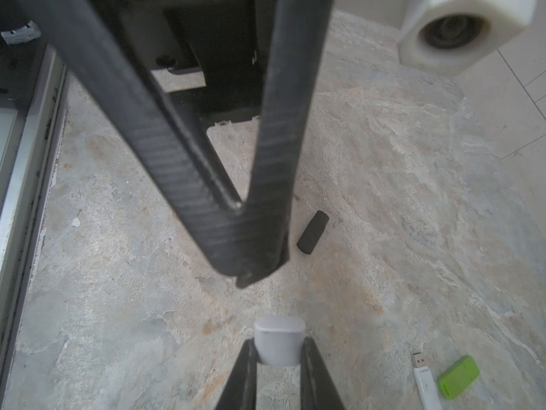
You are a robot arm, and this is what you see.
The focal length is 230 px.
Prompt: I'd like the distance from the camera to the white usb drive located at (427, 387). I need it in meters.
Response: Approx. 0.23 m

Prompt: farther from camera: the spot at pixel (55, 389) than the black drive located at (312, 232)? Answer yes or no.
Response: No

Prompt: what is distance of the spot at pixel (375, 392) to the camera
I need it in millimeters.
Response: Approx. 215 mm

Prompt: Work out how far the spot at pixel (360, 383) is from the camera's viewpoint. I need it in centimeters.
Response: Approx. 22 cm

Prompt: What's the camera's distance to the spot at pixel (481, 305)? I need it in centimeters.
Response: Approx. 29 cm

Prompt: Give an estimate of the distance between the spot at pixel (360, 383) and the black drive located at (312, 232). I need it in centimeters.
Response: Approx. 15 cm

